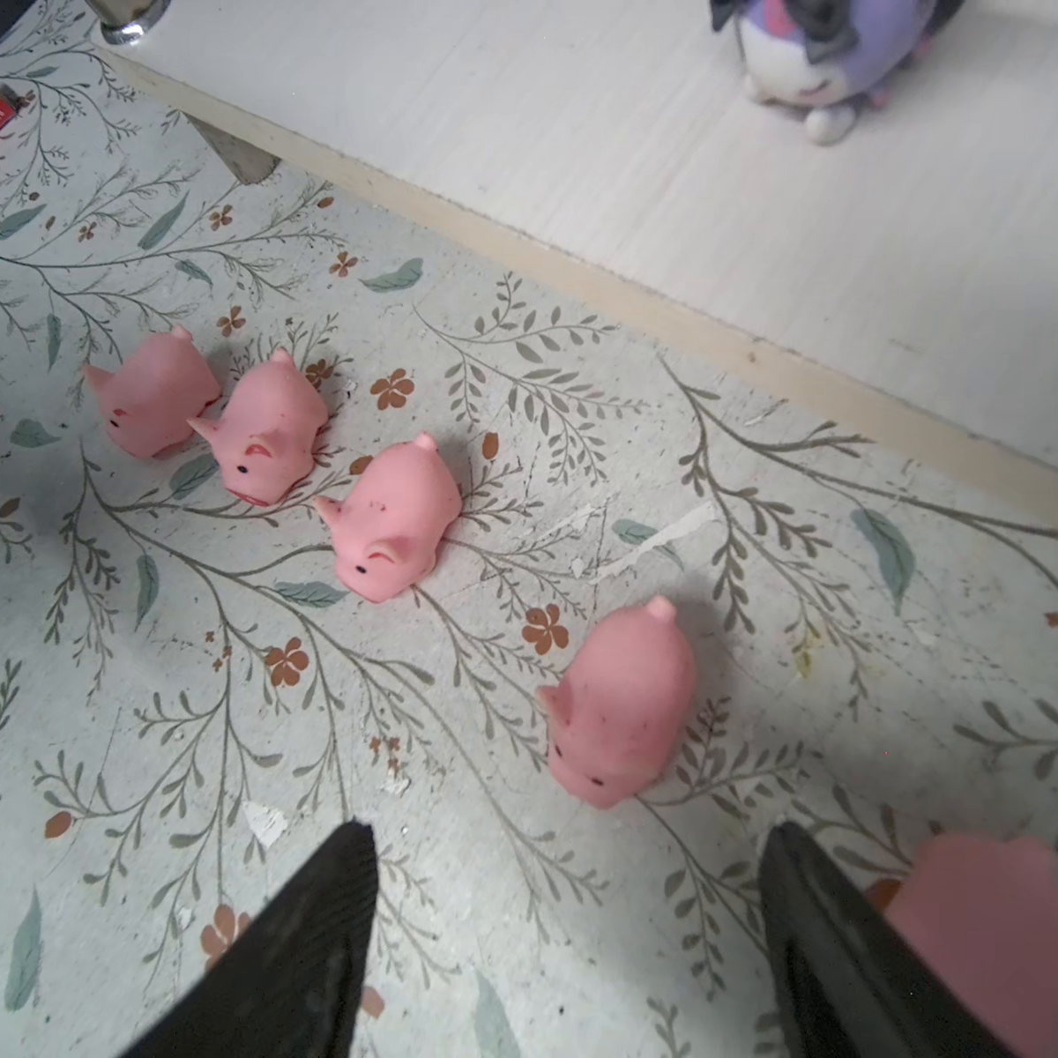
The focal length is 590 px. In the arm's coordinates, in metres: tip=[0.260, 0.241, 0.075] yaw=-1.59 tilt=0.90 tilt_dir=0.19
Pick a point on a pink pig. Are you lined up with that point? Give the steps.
Pink pig: pixel (621, 699)
Going straight down, the gripper lands at: (626, 828)
Offset right in the picture ≈ 0.003 m
Offset up in the picture ≈ 0.027 m
Picture right, in the arm's axes = (cos(yaw), sin(yaw)) = (cos(-1.59), sin(-1.59)) = (-0.019, -1.000)
Picture up, in the arm's axes = (-sin(yaw), cos(yaw)) = (1.000, -0.019)
Move = offset right * picture right + offset up * picture up = 0.003 * (-0.019, -1.000) + 0.027 * (1.000, -0.019) = (0.027, -0.004) m
Goal = tip + move = (0.260, 0.241) + (0.027, -0.004) = (0.287, 0.237) m
Distance to move = sqrt(0.027^2 + (-0.004)^2) = 0.027 m
Lined up (within 0.02 m)? 0.027 >= 0.02, so no
